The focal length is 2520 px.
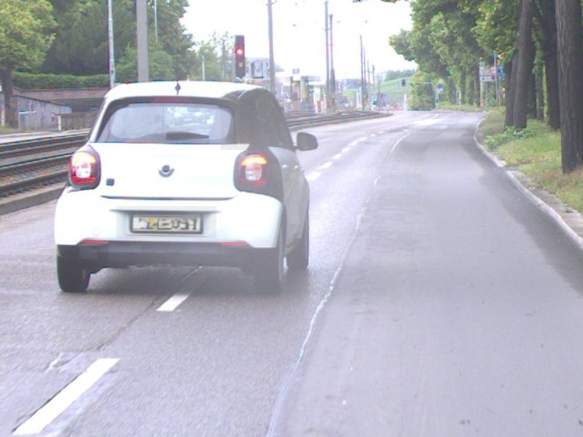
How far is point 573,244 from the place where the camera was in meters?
23.6

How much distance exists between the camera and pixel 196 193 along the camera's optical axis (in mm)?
17284

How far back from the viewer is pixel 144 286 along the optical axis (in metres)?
19.0

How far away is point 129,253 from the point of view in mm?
17275

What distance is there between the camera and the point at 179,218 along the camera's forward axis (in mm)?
17238

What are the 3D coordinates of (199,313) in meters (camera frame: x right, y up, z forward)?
(-0.62, -0.63, 17.00)

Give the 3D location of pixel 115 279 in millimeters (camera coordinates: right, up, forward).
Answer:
(-1193, -408, 17291)

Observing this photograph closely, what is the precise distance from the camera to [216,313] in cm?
1703

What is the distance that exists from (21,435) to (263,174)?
20.6 feet

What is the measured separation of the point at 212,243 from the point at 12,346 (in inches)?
99.7

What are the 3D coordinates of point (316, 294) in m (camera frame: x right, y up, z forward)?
(0.18, -0.56, 18.57)

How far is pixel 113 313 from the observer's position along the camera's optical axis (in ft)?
56.2

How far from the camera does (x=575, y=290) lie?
60.7 feet

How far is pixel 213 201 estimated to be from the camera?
17.3m
